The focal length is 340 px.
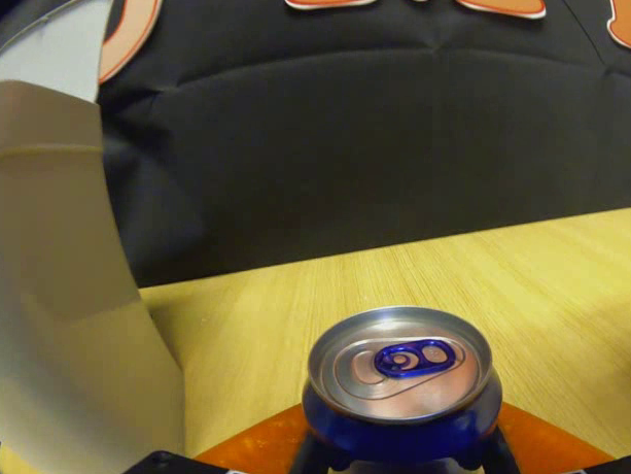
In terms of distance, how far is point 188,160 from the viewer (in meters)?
0.444

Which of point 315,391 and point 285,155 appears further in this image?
point 285,155

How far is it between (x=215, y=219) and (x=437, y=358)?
17.80 inches

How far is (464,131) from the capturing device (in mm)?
415

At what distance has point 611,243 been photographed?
0.359 metres

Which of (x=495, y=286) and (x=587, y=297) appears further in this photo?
(x=495, y=286)

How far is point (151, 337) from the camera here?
0.286 metres

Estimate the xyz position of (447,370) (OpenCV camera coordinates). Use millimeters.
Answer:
(41, 50, 93)

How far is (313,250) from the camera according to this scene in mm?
531

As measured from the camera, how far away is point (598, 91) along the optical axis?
0.344 metres

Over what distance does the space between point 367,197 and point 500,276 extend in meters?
0.228

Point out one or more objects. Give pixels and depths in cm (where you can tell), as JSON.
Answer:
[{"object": "blue pop can", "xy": [401, 387], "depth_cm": 9.2}, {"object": "wooden desktop", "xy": [616, 314], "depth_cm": 23.4}, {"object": "white garbage bin", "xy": [34, 295]}]

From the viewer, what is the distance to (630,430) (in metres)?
0.116

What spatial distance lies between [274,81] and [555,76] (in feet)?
1.330

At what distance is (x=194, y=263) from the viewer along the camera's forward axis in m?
0.544

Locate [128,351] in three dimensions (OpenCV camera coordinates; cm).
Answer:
(-15.9, 9.7, 22.2)

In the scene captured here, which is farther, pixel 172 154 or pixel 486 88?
pixel 172 154

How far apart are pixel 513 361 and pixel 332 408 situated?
23.4 centimetres
